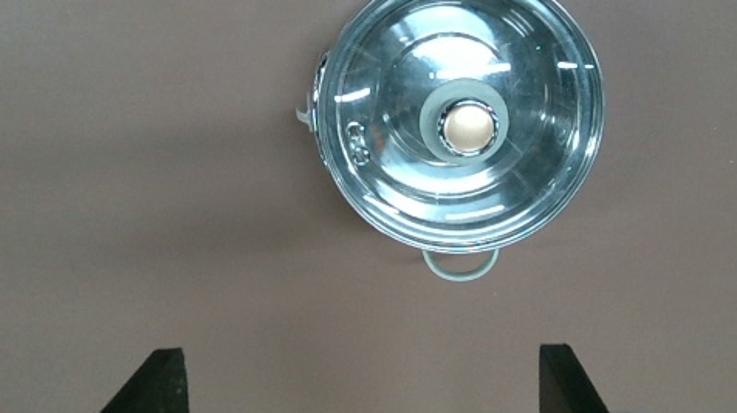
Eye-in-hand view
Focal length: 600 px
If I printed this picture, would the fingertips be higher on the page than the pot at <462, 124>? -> No.
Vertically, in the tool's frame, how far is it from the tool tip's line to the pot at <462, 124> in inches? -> 1.4 inches up.
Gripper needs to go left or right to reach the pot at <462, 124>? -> Right.
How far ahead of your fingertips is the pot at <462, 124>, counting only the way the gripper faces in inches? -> 11.5 inches.
